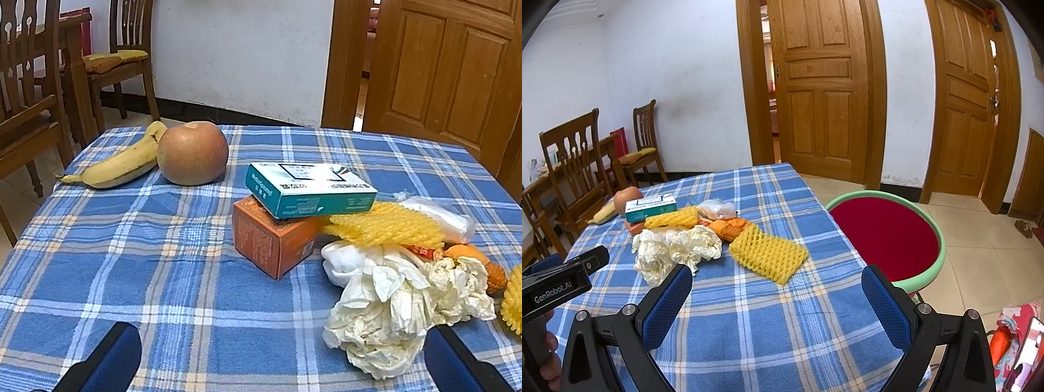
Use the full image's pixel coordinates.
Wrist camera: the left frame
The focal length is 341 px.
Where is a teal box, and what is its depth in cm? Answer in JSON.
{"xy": [311, 189], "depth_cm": 22.9}
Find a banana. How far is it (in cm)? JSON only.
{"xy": [118, 166], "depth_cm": 31.8}
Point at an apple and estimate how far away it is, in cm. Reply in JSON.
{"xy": [193, 153], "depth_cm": 30.6}
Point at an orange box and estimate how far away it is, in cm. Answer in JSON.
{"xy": [272, 243], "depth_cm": 23.1}
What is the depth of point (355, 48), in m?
1.316
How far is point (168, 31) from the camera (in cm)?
155.2
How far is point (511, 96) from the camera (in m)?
1.204
